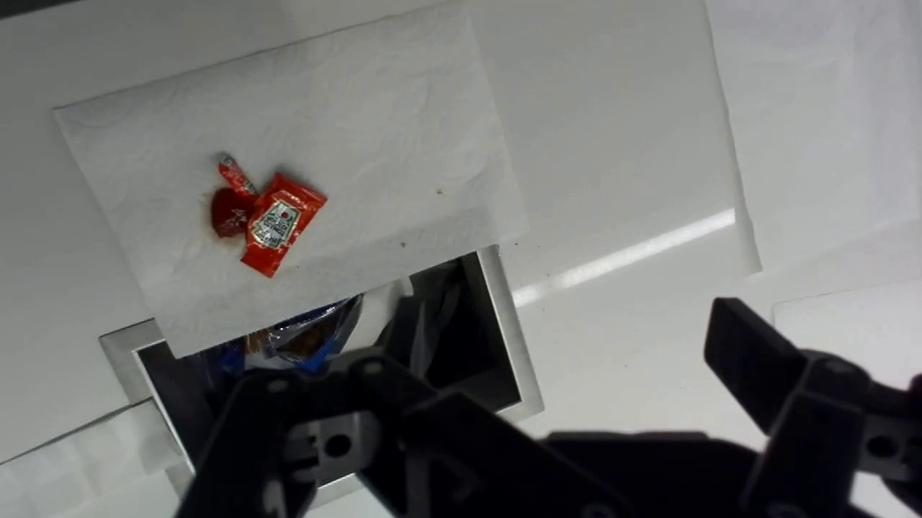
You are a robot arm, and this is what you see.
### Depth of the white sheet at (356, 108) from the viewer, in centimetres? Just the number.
37.3

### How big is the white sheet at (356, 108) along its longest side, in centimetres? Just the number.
27.6

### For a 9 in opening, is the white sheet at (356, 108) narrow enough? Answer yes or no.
yes

